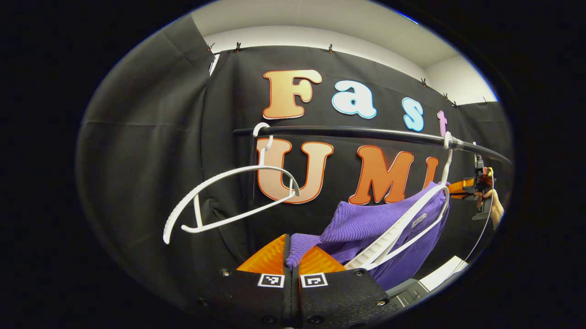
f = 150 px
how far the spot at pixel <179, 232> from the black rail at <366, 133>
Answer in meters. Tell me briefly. ~0.684 meters
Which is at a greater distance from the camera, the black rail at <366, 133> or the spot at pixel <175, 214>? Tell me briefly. Looks like the black rail at <366, 133>.
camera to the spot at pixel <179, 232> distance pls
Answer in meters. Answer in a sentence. I'd say 0.389 meters.
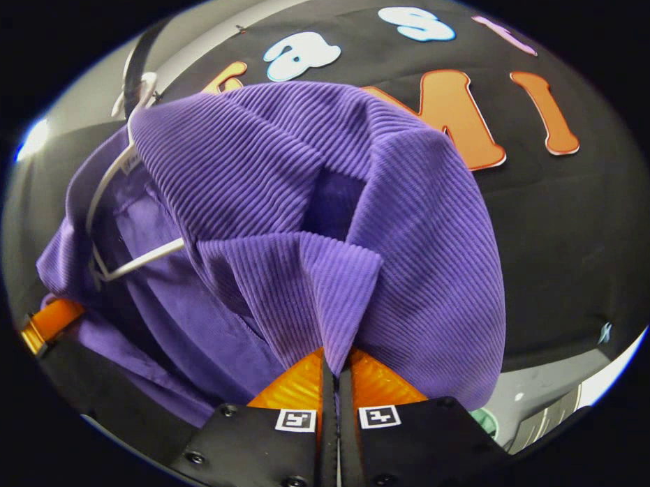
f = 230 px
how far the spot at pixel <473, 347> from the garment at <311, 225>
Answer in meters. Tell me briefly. ~0.142 meters
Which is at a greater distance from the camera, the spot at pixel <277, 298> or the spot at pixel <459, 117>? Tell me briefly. Looks like the spot at pixel <459, 117>.
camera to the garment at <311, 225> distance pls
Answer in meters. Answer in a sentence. I'd say 0.106 meters.
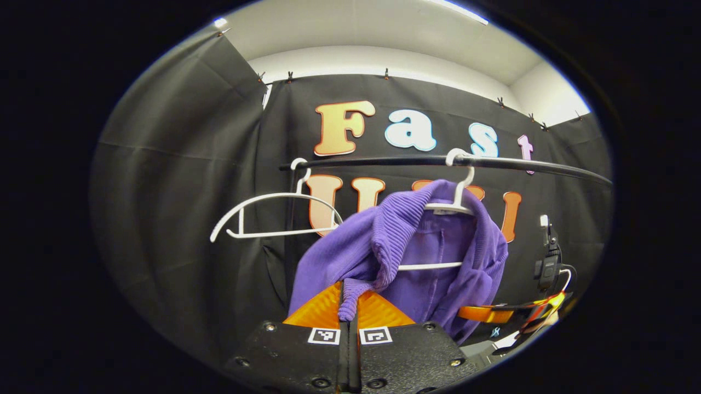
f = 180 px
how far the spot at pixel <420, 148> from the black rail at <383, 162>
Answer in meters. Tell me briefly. ~0.495 meters
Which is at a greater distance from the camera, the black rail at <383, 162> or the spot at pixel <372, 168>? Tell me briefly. Looks like the spot at pixel <372, 168>.
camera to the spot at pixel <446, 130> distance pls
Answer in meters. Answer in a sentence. I'd say 0.659 meters.
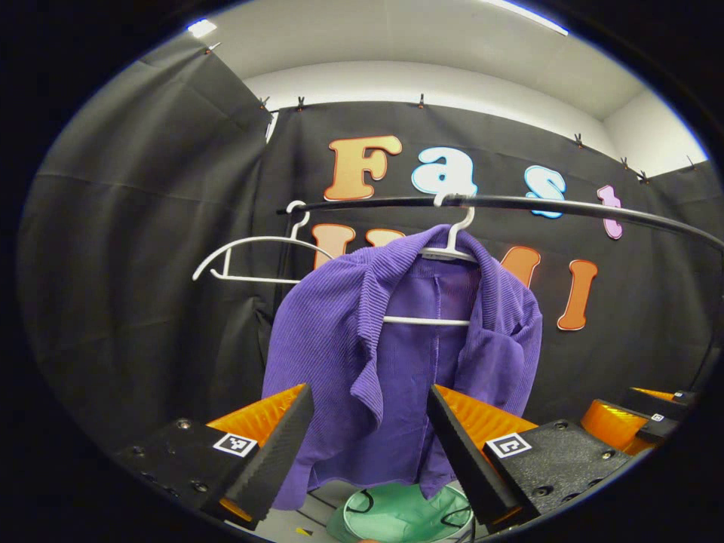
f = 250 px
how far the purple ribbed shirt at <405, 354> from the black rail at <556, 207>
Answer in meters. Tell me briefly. ~0.280 meters
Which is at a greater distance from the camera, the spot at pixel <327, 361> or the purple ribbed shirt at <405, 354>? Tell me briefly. Looks like the purple ribbed shirt at <405, 354>.
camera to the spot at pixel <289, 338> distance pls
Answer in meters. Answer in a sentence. I'd say 0.240 meters.
